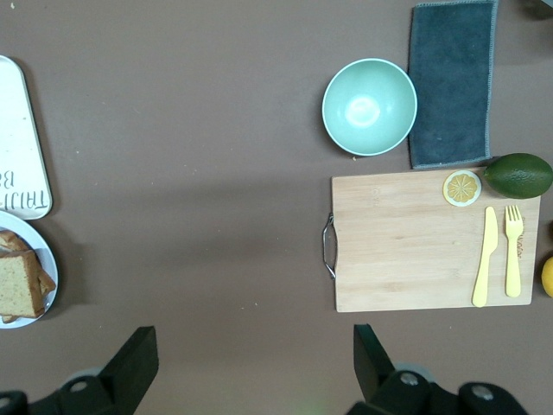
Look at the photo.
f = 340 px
1. Give the position of the bread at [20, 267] in the camera frame (x right, y down, z forward), in centimeters.
(-40.8, 9.3, 52.3)
2. Where is the lemon slice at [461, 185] located with respect to the camera? Answer as x, y, z in centimeters, with axes x right, y down, z forward.
(29.1, -3.7, 52.8)
